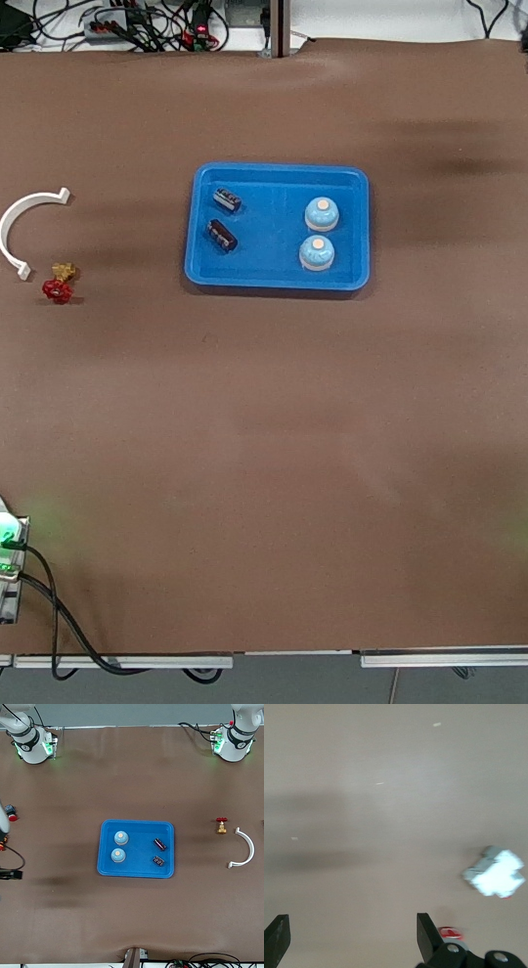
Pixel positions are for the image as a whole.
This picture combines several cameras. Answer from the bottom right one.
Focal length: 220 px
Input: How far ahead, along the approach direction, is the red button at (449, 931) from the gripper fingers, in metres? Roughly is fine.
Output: Approx. 0.22 metres.
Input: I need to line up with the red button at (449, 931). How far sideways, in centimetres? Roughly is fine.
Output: Right by 16 centimetres.
